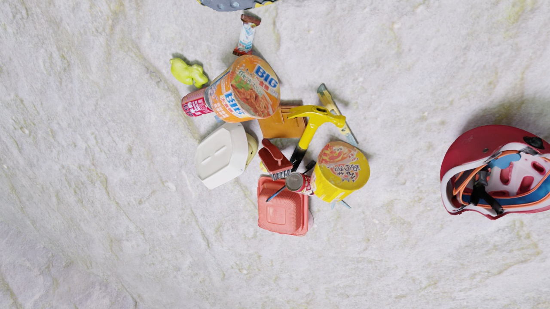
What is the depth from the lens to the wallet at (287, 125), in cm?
101.3
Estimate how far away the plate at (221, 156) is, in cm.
110.1
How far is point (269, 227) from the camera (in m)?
1.262
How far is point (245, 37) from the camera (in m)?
0.873
